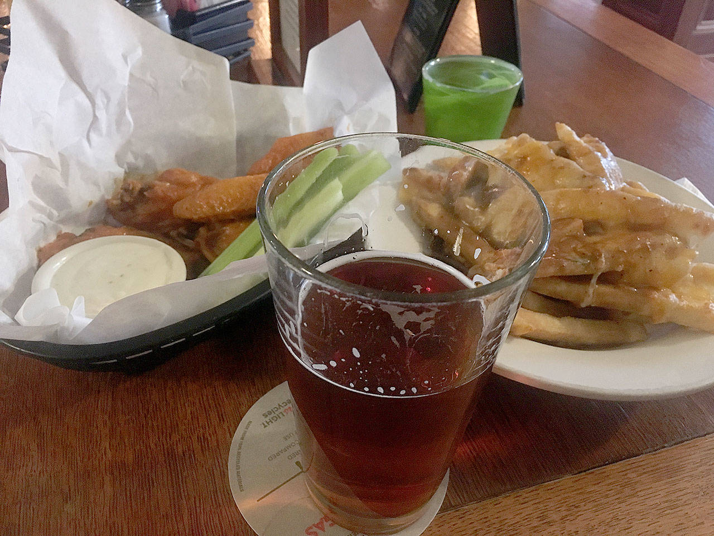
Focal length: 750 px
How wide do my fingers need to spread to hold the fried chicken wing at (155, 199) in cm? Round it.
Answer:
4
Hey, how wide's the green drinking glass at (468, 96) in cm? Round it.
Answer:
6
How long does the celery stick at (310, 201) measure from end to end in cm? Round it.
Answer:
9
